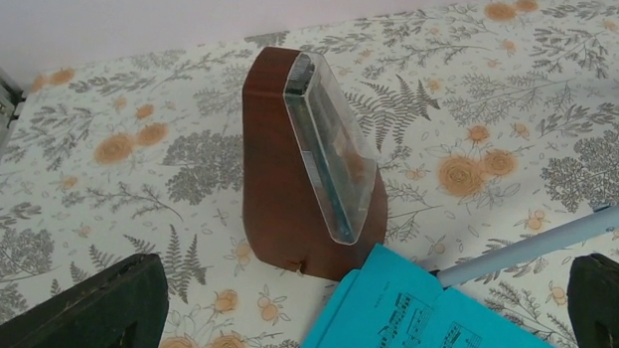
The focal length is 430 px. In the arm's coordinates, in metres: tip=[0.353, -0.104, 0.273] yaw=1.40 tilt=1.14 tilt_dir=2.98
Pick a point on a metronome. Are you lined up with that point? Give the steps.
Metronome: pixel (313, 198)
Where the gripper would land if lowered vertically: below the picture
Gap right in the picture ≈ -0.041 m
Gap up in the picture ≈ 0.109 m
Picture right, in the arm's axes = (cos(yaw), sin(yaw)) = (cos(1.40), sin(1.40)) = (0.170, 0.985)
Picture up, in the arm's axes = (-sin(yaw), cos(yaw)) = (-0.985, 0.170)
Move = gap right × picture right + gap up × picture up = -0.041 × (0.170, 0.985) + 0.109 × (-0.985, 0.170) = (-0.114, -0.022) m
New position = tip + move = (0.353, -0.104) + (-0.114, -0.022) = (0.239, -0.126) m
Length of the move = √((-0.114)² + (-0.022)²) = 0.116 m
Lined up (within 0.02 m)? 0.116 ≥ 0.02, so no
